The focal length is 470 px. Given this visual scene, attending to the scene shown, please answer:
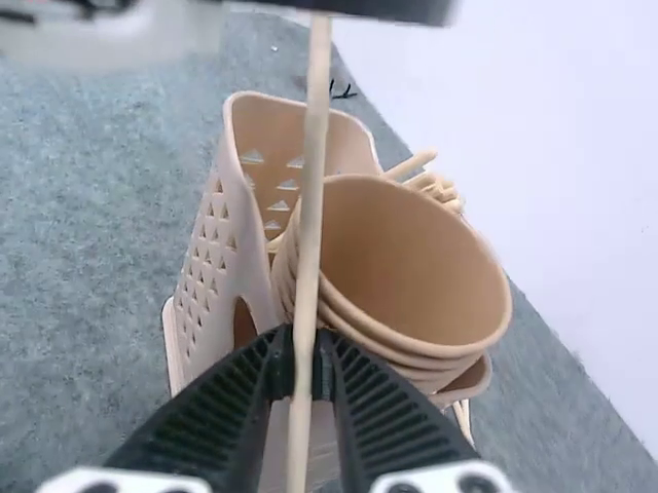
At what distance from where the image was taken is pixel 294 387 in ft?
0.417

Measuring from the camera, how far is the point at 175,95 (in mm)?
518

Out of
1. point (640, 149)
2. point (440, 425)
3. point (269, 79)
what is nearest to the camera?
point (440, 425)

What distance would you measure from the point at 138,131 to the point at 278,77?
25.7cm

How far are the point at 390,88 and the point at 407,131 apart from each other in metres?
0.084

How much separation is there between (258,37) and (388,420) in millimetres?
700

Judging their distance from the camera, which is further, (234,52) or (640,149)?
(234,52)

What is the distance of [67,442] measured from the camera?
0.268m

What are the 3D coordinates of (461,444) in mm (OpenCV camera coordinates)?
(25, 37, 85)

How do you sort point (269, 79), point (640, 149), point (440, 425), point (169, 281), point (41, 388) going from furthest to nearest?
1. point (269, 79)
2. point (640, 149)
3. point (169, 281)
4. point (41, 388)
5. point (440, 425)

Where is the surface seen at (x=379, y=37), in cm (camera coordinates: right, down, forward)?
(9.2, -34.5, 78.6)

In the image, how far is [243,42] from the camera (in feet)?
2.181

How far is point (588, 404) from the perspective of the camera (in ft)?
1.693

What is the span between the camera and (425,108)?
2.361 ft

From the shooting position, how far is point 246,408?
0.315ft

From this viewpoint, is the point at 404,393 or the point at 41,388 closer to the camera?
the point at 404,393

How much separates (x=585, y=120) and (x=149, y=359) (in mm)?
530

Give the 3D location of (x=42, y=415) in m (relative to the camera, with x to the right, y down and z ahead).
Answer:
(-0.164, 0.100, 0.271)

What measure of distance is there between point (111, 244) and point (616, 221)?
0.521 m

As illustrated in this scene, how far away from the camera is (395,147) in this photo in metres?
0.730

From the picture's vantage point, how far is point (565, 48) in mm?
559

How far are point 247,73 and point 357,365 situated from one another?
1.893 ft

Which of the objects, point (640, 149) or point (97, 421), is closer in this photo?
point (97, 421)
